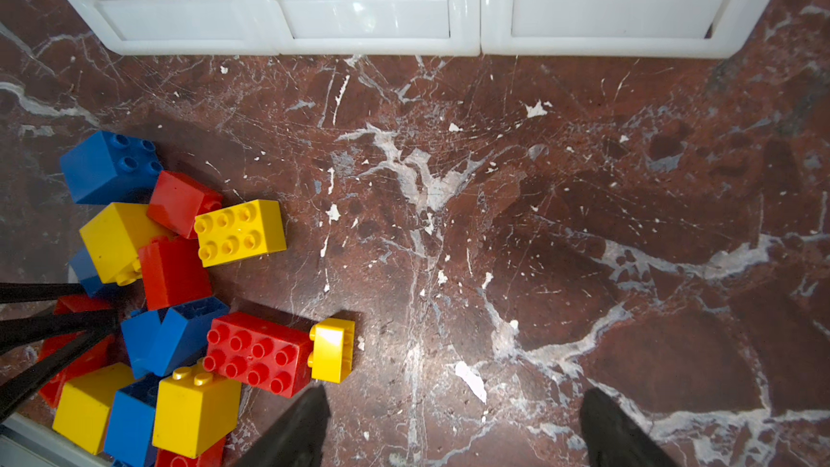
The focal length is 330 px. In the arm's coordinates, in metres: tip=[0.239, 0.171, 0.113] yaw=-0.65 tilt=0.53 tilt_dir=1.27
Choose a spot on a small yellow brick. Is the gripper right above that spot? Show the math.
Small yellow brick: at (334, 332)
Where the gripper would land: (481, 309)
Offset right in the image: about -0.089 m
Offset up in the image: about -0.012 m
Image right, in the arm's axes = (cos(yaw), sin(yaw)) = (cos(-0.65), sin(-0.65)) = (0.796, -0.605)
Image up, in the arm's axes = (-sin(yaw), cos(yaw)) = (0.605, 0.796)
Move = offset right * image right + offset up * image up = -0.089 * (0.796, -0.605) + (-0.012) * (0.605, 0.796) = (-0.078, 0.044) m
New position = tip + move = (0.239, 0.171) + (-0.078, 0.044) = (0.161, 0.215) m
Distance to move = sqrt((-0.078)^2 + 0.044^2) = 0.090 m
Lined up (within 0.02 m)? 0.090 >= 0.02, so no
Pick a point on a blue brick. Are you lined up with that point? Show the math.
Blue brick: at (110, 168)
Where the gripper would land: (481, 309)
Offset right in the image: about -0.236 m
Offset up in the image: about 0.083 m
Image right, in the arm's axes = (cos(yaw), sin(yaw)) = (cos(-0.65), sin(-0.65)) = (0.796, -0.605)
Image up, in the arm's axes = (-sin(yaw), cos(yaw)) = (0.605, 0.796)
Move = offset right * image right + offset up * image up = -0.236 * (0.796, -0.605) + 0.083 * (0.605, 0.796) = (-0.138, 0.209) m
New position = tip + move = (0.239, 0.171) + (-0.138, 0.209) = (0.101, 0.380) m
Distance to move = sqrt((-0.138)^2 + 0.209^2) = 0.250 m
Lined up (within 0.02 m)? 0.250 >= 0.02, so no
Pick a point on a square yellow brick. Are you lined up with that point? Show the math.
Square yellow brick: at (88, 396)
Where the gripper would land: (481, 309)
Offset right in the image: about -0.254 m
Offset up in the image: about -0.055 m
Image right, in the arm's axes = (cos(yaw), sin(yaw)) = (cos(-0.65), sin(-0.65)) = (0.796, -0.605)
Image up, in the arm's axes = (-sin(yaw), cos(yaw)) = (0.605, 0.796)
Move = offset right * image right + offset up * image up = -0.254 * (0.796, -0.605) + (-0.055) * (0.605, 0.796) = (-0.235, 0.110) m
New position = tip + move = (0.239, 0.171) + (-0.235, 0.110) = (0.004, 0.281) m
Distance to move = sqrt((-0.235)^2 + 0.110^2) = 0.259 m
Lined up (within 0.02 m)? 0.259 >= 0.02, so no
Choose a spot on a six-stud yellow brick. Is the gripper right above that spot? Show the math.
Six-stud yellow brick: at (238, 232)
Where the gripper would land: (481, 309)
Offset right in the image: about -0.151 m
Offset up in the image: about 0.045 m
Image right, in the arm's axes = (cos(yaw), sin(yaw)) = (cos(-0.65), sin(-0.65)) = (0.796, -0.605)
Image up, in the arm's axes = (-sin(yaw), cos(yaw)) = (0.605, 0.796)
Move = offset right * image right + offset up * image up = -0.151 * (0.796, -0.605) + 0.045 * (0.605, 0.796) = (-0.093, 0.127) m
New position = tip + move = (0.239, 0.171) + (-0.093, 0.127) = (0.146, 0.298) m
Distance to move = sqrt((-0.093)^2 + 0.127^2) = 0.157 m
Lined up (within 0.02 m)? 0.157 >= 0.02, so no
